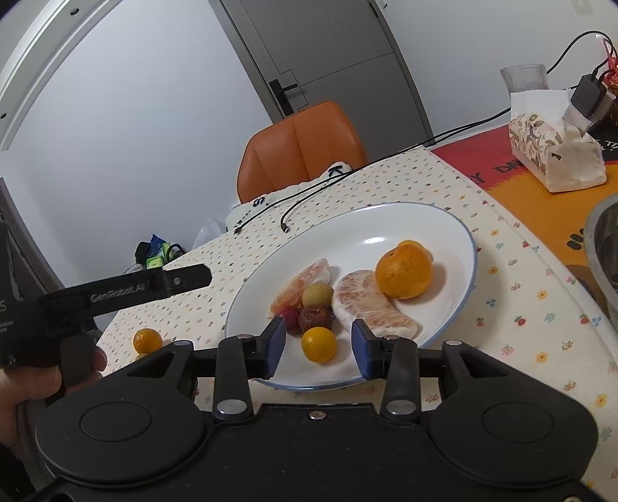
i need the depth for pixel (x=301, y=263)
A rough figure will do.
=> 29 cm
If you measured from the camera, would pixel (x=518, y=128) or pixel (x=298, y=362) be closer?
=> Pixel (x=298, y=362)
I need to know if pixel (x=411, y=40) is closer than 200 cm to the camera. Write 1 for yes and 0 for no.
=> 1
